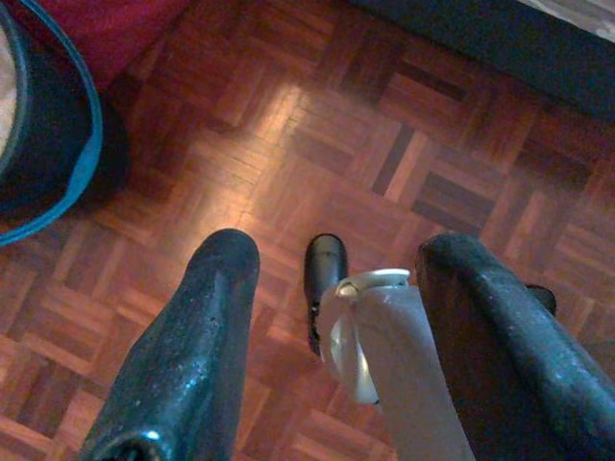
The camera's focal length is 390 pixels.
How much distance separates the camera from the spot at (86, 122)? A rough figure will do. around 48 centimeters
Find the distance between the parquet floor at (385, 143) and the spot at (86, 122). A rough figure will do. around 45 centimeters
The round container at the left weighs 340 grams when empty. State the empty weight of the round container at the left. The round container weighs 340 grams when empty.
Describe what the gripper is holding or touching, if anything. A whitish object with a shiny rounded end is between the fingers and appears to be touching the right one.
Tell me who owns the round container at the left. I can't tell from the photo who owns that container.
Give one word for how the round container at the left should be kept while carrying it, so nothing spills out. Upright
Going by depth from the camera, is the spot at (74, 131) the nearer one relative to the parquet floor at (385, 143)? yes
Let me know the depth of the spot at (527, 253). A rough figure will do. around 67 centimeters
